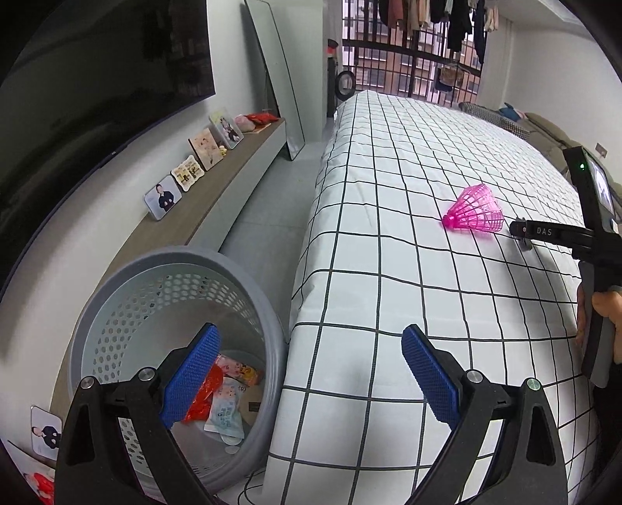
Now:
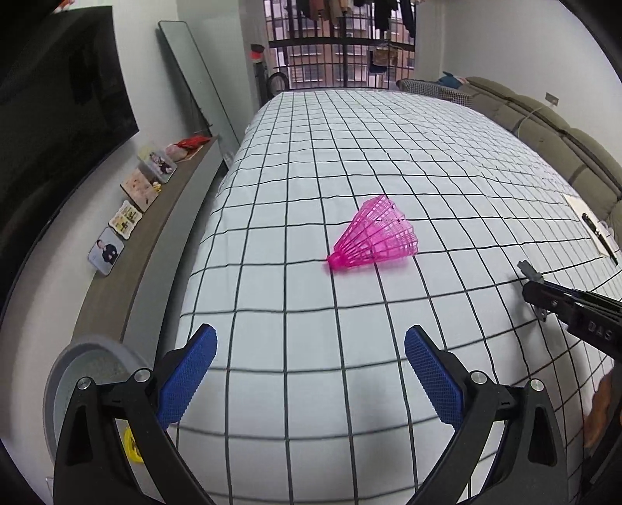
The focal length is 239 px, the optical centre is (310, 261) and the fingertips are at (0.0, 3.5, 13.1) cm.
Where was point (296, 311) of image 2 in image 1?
[424, 246]
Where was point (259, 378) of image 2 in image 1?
[403, 285]
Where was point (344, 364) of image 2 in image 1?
[460, 288]
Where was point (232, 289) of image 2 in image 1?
[373, 220]
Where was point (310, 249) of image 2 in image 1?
[427, 210]
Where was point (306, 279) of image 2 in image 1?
[427, 228]
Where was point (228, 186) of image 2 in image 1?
[345, 151]
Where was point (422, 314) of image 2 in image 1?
[503, 271]
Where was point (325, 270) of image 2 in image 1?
[440, 226]
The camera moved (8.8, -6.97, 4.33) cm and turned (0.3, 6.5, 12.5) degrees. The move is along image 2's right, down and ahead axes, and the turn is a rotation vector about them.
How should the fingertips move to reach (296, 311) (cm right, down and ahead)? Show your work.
Match in image 1: (424, 246)
Lens distortion: too large to triangulate
Estimated depth ≈ 17.2 cm
Right of the camera = (x - centre x) · depth / focal length = (296 - 310) · 17.2 / 239 = -1.0 cm
Down from the camera = (y - centre y) · depth / focal length = (311 - 261) · 17.2 / 239 = 3.6 cm
From the fingertips = (right, down, depth) - fingertips = (-1.0, 3.6, 17.2) - (0.0, 3.5, 13.1) = (-1.0, 0.1, 4.1) cm
Between the fingers? no
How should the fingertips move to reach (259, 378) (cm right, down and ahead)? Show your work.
Match in image 1: (403, 285)
Lens distortion: too large to triangulate
Estimated depth ≈ 14.0 cm
Right of the camera ≈ -3.3 cm
Down from the camera ≈ 7.6 cm
From the fingertips = (right, down, depth) - fingertips = (-3.3, 7.6, 14.0) - (0.0, 3.5, 13.1) = (-3.3, 4.1, 0.9) cm
Between the fingers? no
